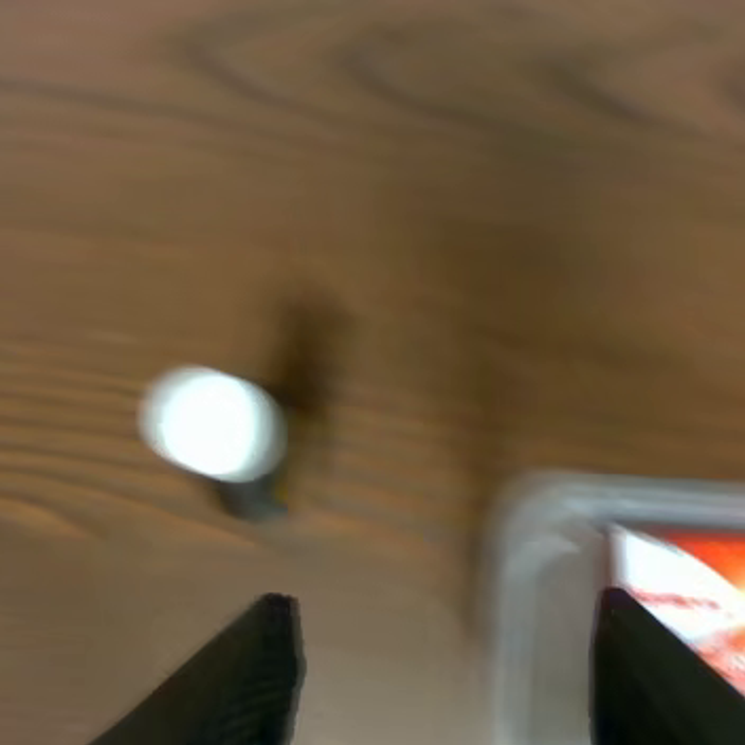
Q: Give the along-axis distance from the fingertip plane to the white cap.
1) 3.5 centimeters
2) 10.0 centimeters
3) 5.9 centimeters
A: 2
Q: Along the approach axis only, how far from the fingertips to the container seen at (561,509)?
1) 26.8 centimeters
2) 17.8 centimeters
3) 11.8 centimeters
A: 2
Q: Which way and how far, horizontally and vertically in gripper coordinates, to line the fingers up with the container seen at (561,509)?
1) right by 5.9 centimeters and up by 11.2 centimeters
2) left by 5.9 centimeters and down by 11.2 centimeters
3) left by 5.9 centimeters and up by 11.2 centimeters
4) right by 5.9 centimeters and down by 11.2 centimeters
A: 4
